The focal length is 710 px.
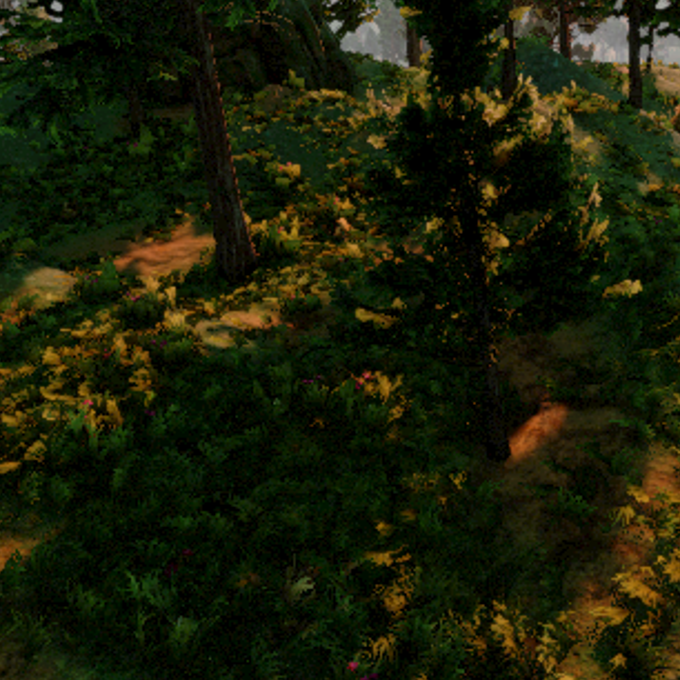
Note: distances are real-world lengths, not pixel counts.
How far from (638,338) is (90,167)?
33.7 ft

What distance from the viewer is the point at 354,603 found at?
4.35 metres

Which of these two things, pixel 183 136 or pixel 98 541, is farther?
pixel 183 136

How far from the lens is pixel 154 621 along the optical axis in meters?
4.49

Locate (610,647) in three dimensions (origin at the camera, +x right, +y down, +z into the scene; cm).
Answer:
(150, 169, 385)

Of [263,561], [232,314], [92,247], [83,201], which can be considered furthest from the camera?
[83,201]

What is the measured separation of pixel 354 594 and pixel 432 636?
0.62m

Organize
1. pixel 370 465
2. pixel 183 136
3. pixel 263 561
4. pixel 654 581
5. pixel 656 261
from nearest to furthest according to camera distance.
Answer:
1. pixel 654 581
2. pixel 263 561
3. pixel 370 465
4. pixel 656 261
5. pixel 183 136

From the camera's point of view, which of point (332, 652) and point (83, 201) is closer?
point (332, 652)

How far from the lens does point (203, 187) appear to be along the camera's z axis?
1233cm

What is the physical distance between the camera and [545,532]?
4711 millimetres

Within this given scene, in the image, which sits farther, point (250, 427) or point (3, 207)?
point (3, 207)

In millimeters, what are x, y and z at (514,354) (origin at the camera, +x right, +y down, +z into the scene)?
(1773, 135, 6983)

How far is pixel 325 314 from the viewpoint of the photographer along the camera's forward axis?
8554 mm

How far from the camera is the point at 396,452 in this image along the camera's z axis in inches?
228

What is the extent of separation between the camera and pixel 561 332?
23.2ft

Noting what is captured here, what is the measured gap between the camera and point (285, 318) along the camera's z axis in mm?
8603

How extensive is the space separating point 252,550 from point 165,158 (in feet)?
31.3

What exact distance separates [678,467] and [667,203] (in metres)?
7.05

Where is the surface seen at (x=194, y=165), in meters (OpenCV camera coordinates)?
(-2.43, -3.05, 12.59)

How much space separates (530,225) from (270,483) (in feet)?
17.4

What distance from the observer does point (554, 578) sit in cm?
431

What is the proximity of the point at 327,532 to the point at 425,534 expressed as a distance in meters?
0.66
